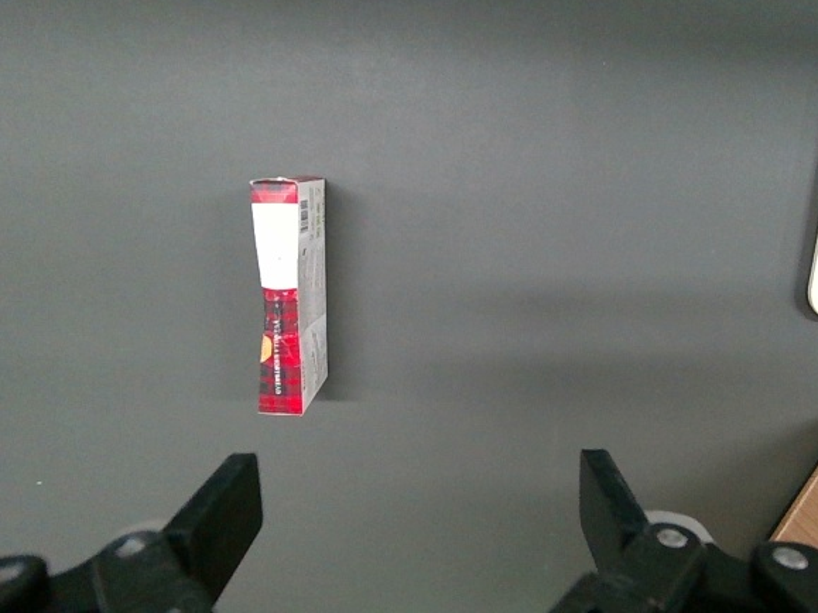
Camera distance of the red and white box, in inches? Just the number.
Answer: 17.0
